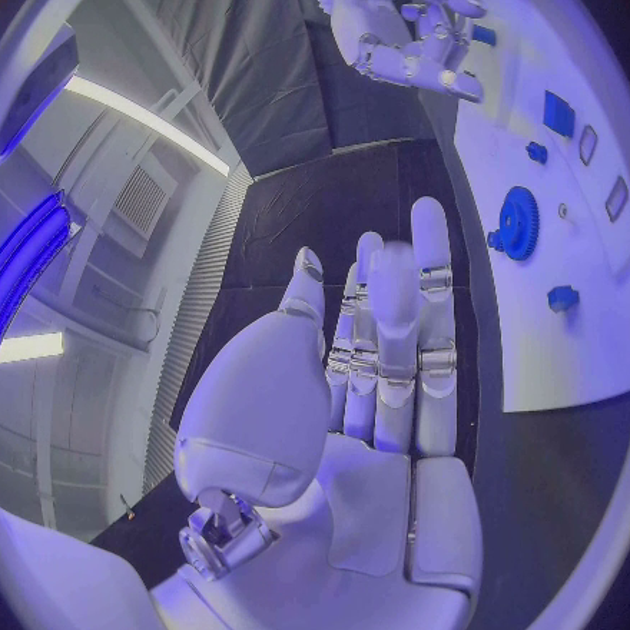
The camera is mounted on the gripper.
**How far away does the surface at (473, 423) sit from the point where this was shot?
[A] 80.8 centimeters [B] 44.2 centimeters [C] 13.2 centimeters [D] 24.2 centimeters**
B

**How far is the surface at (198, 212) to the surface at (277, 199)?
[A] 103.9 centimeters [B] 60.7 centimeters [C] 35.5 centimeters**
A

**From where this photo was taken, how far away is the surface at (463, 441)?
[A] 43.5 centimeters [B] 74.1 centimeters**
A

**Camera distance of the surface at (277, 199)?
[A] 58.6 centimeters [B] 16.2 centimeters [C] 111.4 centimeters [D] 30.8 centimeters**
C

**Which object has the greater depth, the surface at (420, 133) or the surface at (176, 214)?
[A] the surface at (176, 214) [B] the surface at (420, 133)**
A

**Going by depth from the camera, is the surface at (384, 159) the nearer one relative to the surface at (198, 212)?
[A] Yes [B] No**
A

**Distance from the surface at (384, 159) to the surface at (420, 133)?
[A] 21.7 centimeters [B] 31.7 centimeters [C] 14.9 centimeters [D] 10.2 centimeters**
B

